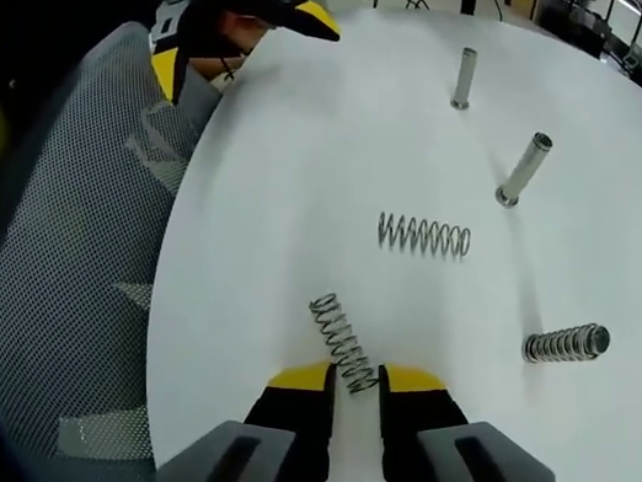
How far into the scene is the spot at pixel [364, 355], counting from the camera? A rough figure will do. Around 12 centimetres
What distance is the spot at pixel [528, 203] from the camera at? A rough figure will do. Around 14 centimetres
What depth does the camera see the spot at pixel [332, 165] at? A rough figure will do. Around 18 centimetres
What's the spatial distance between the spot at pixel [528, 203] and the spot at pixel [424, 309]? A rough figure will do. Around 11 centimetres
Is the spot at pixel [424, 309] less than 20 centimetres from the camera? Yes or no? Yes
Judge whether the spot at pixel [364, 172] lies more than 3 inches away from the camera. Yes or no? Yes
